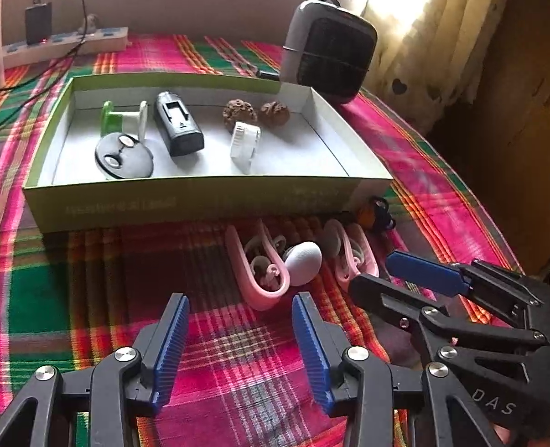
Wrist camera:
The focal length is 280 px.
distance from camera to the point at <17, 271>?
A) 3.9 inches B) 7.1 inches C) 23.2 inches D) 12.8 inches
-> A
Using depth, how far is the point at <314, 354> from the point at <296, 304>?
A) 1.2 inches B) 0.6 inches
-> A
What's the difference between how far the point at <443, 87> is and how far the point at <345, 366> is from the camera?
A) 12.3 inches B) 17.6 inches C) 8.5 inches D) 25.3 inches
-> D
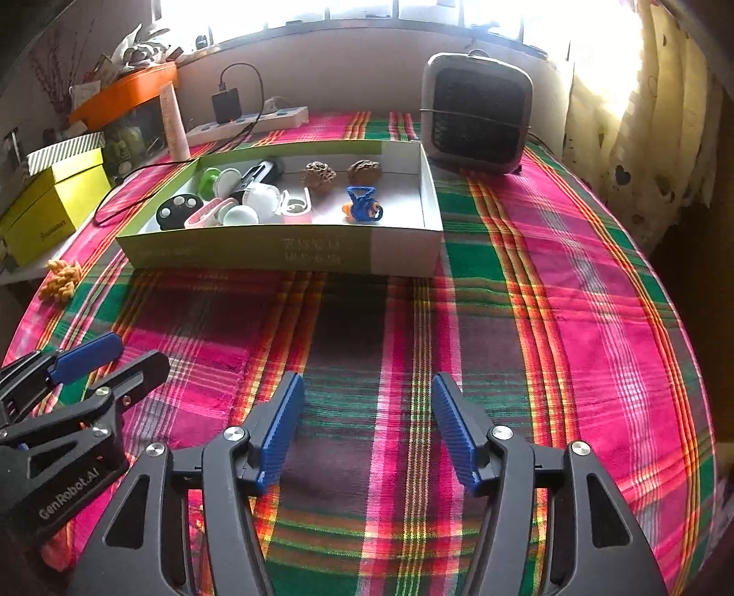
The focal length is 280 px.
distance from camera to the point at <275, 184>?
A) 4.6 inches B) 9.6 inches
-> B
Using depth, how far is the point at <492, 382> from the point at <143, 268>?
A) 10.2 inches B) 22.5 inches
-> A
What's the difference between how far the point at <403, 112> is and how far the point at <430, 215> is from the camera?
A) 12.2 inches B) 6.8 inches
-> A
